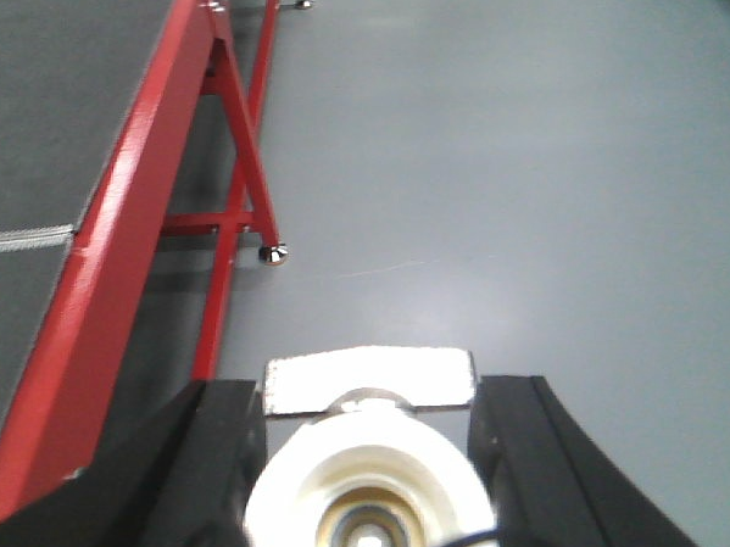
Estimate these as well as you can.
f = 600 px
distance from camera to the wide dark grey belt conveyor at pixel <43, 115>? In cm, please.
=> The depth is 73.0 centimeters.
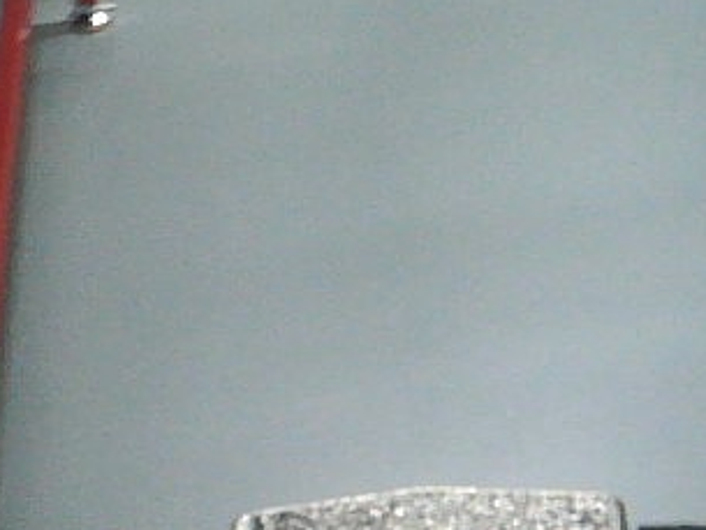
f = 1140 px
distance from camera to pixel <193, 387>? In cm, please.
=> The depth is 147.5 centimeters.
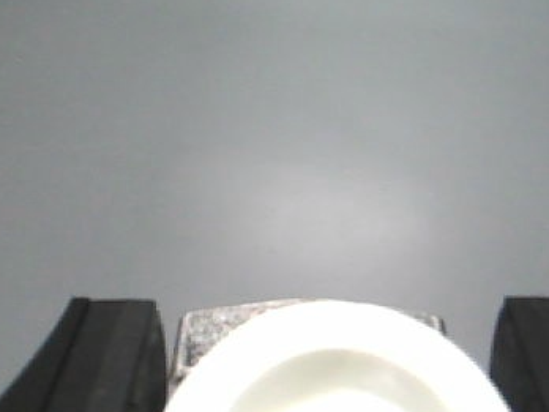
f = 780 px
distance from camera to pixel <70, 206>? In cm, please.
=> The depth is 145.5 centimeters.
